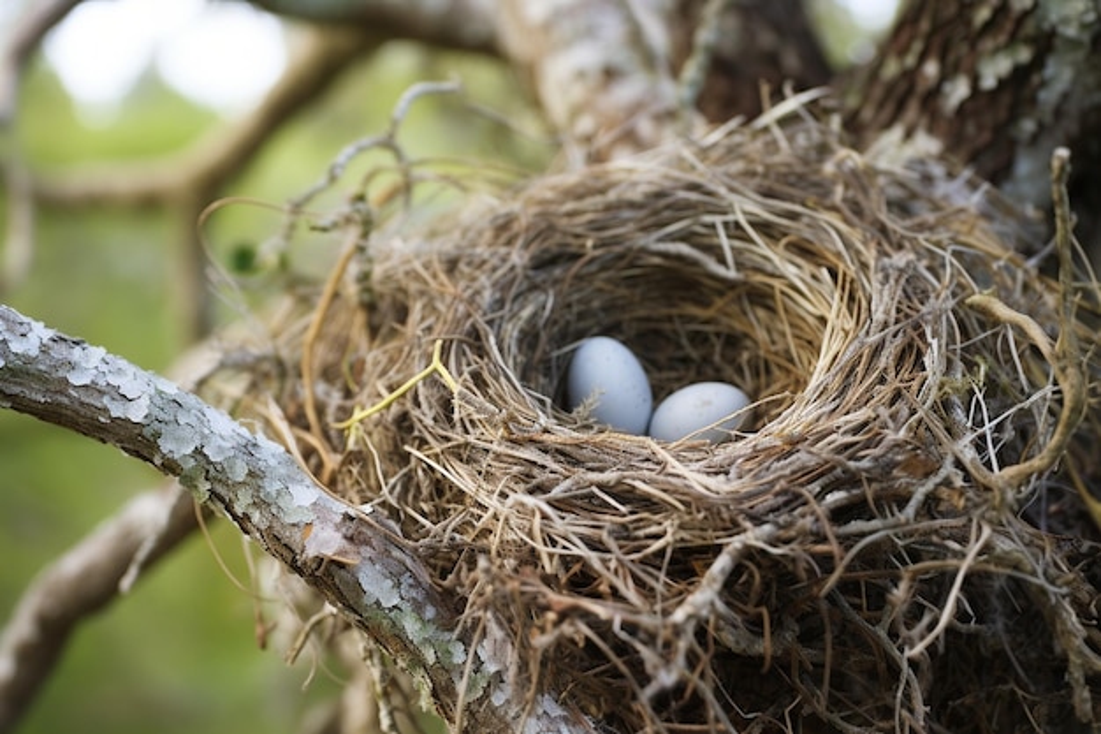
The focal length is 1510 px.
When the small twig near (x=1045, y=345) and the speckled egg near (x=700, y=412) are compared by camera distance, the farther is the speckled egg.
The thin yellow stem near (x=405, y=388) has a depth from the camera of 407 millimeters.
The Euclidean distance from the speckled egg near (x=700, y=412) to the small twig near (x=1045, y=345) measures 107 millimeters.
Along the camera's viewing axis, the spot at pixel (x=377, y=330) is 465 millimeters out.
